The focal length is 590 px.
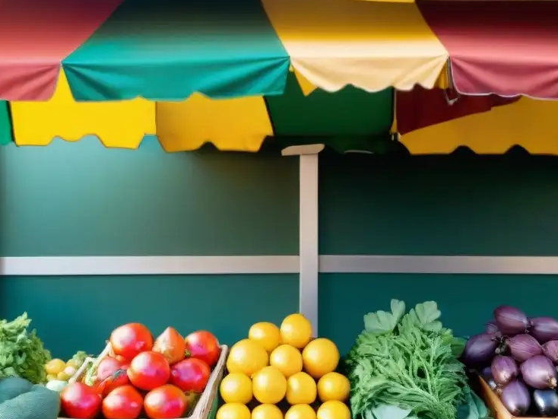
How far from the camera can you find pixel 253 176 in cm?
515

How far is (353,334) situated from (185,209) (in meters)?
1.85

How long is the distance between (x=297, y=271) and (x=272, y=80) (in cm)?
298

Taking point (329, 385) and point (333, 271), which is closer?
point (329, 385)

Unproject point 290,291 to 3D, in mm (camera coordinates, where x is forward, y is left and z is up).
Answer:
(5102, -97, -718)

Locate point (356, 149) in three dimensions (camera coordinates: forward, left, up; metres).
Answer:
(4.38, -0.58, 0.45)

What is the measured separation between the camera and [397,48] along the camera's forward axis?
2.37 metres

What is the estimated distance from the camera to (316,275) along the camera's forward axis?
16.6 ft

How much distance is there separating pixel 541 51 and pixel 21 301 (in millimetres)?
4461

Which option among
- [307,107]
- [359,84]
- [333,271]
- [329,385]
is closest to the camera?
[359,84]

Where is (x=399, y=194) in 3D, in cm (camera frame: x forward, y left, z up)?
(516, -106, 13)

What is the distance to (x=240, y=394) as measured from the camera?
105 inches

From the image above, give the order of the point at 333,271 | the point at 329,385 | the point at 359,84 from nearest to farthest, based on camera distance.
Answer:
1. the point at 359,84
2. the point at 329,385
3. the point at 333,271

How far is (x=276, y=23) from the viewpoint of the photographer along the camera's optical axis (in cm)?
270

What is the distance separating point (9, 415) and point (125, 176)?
3.11m

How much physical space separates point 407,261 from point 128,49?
3.37 metres

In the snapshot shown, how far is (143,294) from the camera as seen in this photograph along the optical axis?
512 cm

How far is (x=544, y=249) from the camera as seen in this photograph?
5111 millimetres

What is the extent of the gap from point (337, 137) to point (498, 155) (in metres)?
1.66

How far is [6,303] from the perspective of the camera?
506 centimetres

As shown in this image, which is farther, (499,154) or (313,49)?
(499,154)

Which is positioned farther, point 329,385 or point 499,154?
point 499,154

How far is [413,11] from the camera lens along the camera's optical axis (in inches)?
113
